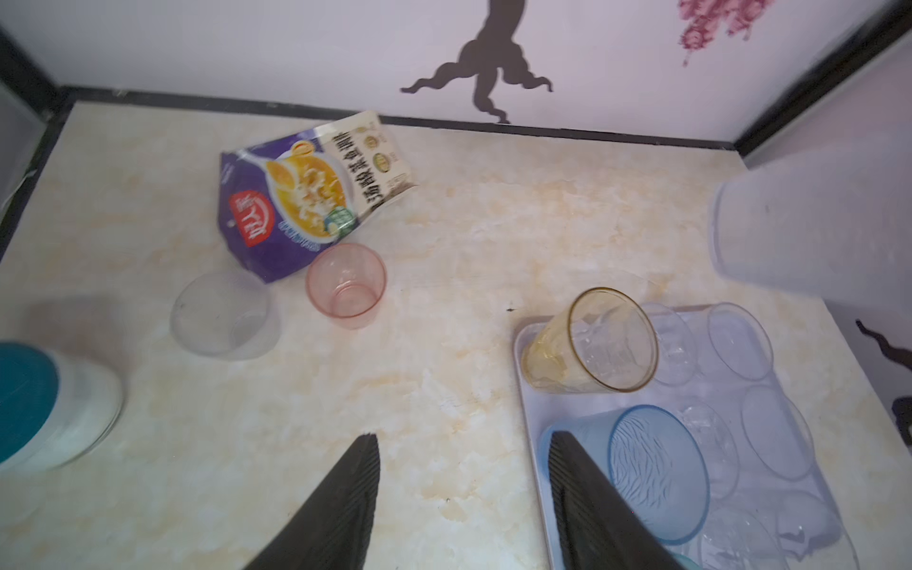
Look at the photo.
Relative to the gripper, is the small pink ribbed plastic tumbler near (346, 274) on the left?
Yes
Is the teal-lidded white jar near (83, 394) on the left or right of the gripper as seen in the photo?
Should be left.
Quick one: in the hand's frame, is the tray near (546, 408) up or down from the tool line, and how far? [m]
The up/down offset of the tray near (546, 408) from the tool axis, in the gripper's frame, is 0.213 m down.
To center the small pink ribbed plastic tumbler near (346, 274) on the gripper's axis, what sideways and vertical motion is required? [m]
Shift 0.129 m to the left and 0.082 m down.
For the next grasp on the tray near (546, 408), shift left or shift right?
Right, as far as I can tell.
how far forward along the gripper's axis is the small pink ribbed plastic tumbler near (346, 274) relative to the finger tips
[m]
Around 0.271 m to go.
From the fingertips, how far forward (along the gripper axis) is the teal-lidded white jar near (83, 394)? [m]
It's 0.128 m.
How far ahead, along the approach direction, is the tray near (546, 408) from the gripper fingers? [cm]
About 20.2 cm.
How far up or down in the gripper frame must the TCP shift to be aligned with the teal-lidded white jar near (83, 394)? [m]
In the gripper frame, the vertical correction needed to align with the teal-lidded white jar near (83, 394) is 0.109 m down.
